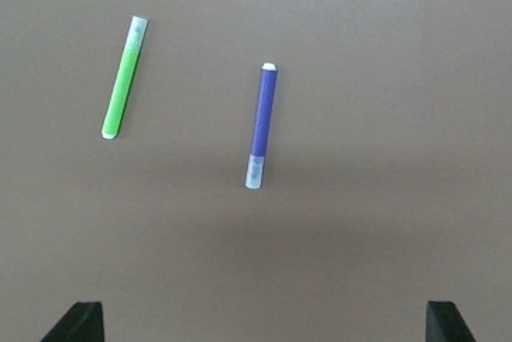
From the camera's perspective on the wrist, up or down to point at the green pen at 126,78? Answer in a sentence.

Nudge it up.

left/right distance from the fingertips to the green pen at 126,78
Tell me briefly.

Something like 0.171 m left.

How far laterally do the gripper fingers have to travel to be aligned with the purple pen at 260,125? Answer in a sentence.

That's 0.032 m left.

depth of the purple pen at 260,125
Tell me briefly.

Around 0.569 m.

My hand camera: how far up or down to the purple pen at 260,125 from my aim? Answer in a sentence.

You need 0.009 m up.

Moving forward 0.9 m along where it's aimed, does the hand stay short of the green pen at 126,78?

nope

